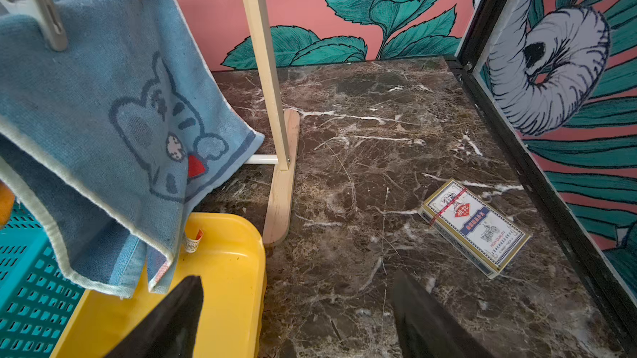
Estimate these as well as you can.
In the photo, the basket near 14,300 appears, relative to the small printed box near 487,237, more to the left.
Vertical direction of the small printed box near 487,237 from the basket near 14,300 in the frame: up
